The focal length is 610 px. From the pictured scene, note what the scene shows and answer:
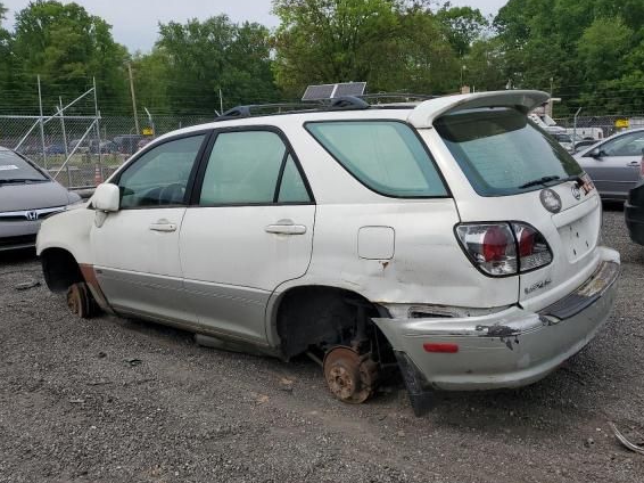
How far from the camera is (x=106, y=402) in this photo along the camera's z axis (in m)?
3.68

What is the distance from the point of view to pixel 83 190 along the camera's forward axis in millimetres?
15149

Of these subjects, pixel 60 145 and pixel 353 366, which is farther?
pixel 60 145

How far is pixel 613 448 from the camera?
2.96 meters

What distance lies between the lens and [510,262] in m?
2.84

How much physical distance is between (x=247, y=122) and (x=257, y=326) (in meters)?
1.29

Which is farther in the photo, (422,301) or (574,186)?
(574,186)

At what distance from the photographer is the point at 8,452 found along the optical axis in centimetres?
313

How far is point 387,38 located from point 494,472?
2979cm

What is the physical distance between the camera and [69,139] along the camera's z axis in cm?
1651

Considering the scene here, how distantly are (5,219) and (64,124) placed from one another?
887cm

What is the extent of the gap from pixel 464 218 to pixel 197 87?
70.4m

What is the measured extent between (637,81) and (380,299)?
6042 centimetres

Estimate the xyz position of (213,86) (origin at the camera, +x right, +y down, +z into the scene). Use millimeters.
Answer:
(-12413, -17742, 69653)

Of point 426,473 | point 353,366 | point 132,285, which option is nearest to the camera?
point 426,473

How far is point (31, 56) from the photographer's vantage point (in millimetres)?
62409

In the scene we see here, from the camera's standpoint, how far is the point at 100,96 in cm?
6138

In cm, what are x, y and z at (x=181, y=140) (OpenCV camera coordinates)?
(-98, -70, 427)

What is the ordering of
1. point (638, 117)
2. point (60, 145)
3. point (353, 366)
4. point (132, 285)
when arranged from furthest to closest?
point (638, 117), point (60, 145), point (132, 285), point (353, 366)

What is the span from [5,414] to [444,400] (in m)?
2.56

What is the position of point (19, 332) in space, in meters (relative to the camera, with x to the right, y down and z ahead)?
(-2.51, 0.75, 5.05)

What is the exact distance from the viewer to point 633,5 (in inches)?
2438

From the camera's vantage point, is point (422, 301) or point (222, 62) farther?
point (222, 62)
